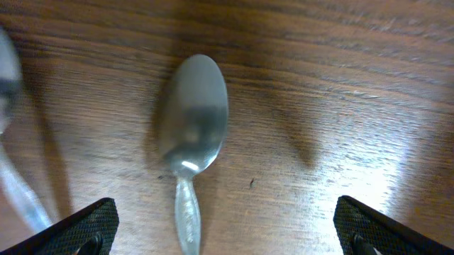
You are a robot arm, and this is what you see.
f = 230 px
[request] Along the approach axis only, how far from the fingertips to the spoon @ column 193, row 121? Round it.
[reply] 1 cm
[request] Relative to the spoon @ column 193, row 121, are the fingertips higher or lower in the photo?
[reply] lower
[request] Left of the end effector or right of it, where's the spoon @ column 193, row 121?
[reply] left
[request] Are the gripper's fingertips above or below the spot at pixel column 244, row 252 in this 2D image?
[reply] above
